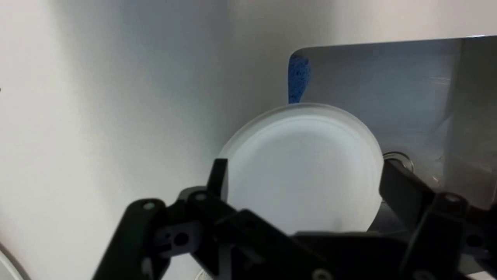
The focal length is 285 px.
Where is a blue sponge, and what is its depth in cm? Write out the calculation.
Pixel: (299, 76)
Opposite edges: (287, 78), (309, 79)
Span in pixels = √((309 − 287)² + (79 − 78)²) = 22 px
True span ≈ 2.6 cm
Depth = focal length × true span ÷ span in pixels = 285 × 2.6 ÷ 22 = 33.7 cm
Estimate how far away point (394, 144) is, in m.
0.47
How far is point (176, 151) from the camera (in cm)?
33.6
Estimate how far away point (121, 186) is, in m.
0.34
